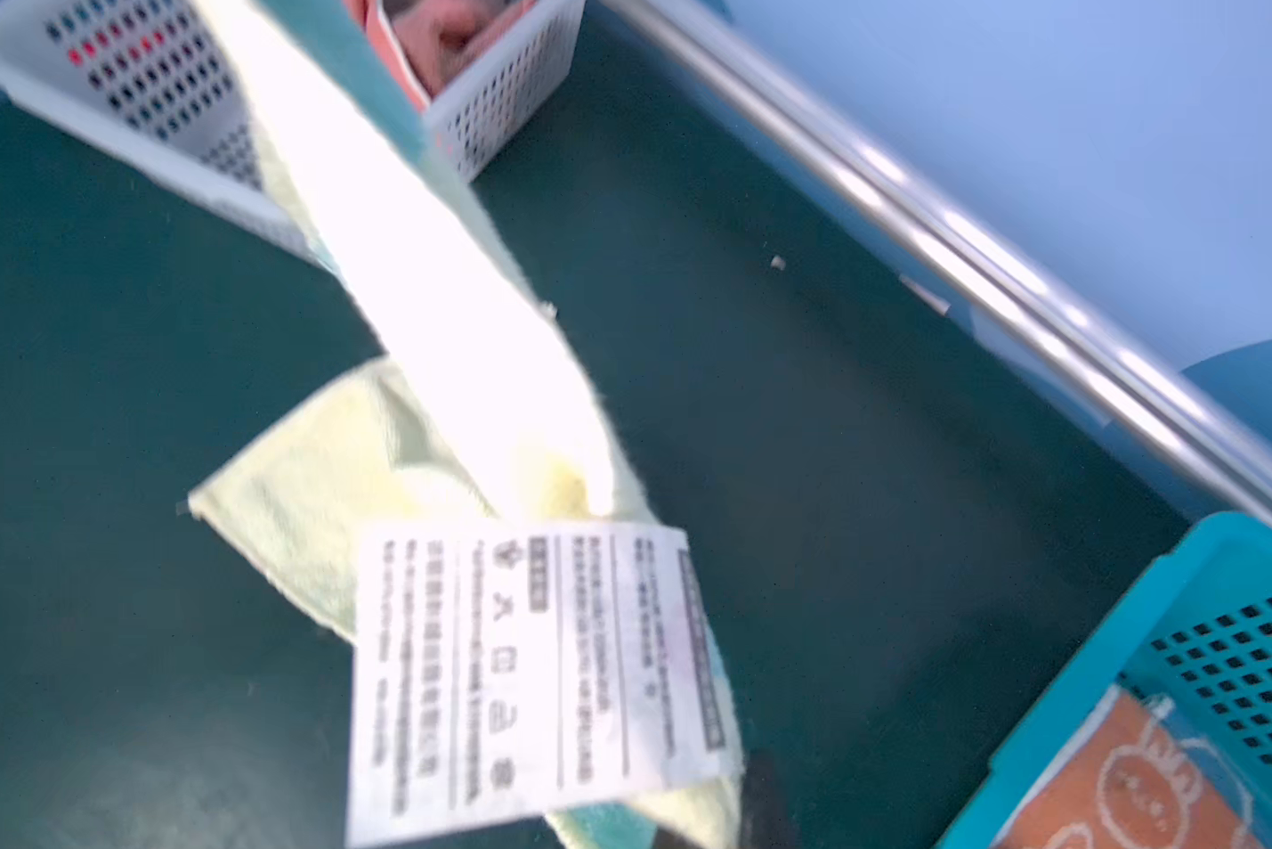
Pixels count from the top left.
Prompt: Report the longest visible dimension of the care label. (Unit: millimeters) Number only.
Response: 46

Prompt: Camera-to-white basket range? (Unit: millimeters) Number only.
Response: 378

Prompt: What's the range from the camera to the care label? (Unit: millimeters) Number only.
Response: 73

